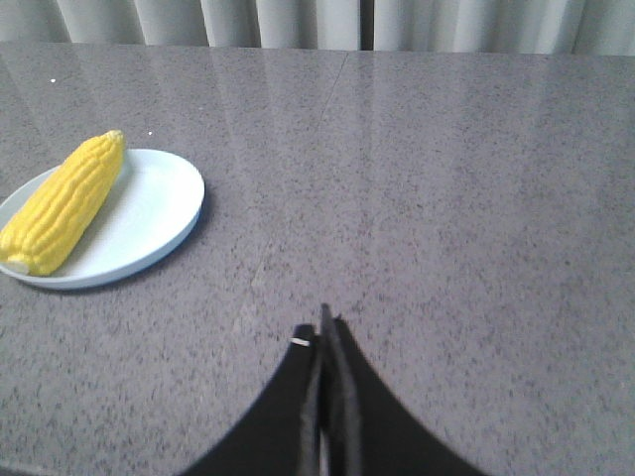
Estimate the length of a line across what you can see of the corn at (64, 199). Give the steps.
Real size ≈ 4.9 cm
Endpoints: (44, 182), (90, 222)
Size in the image = sqrt((90 - 44)^2 + (222 - 182)^2) = 61 px
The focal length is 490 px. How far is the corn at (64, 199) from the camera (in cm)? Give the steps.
Distance = focal length * real size / size in the image = 490 * 4.9 / 61 = 39.4 cm
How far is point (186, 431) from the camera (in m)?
0.29
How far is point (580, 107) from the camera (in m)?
0.56
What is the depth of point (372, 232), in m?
0.42
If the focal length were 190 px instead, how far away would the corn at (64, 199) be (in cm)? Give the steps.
Distance = focal length * real size / size in the image = 190 * 4.9 / 61 = 15.3 cm
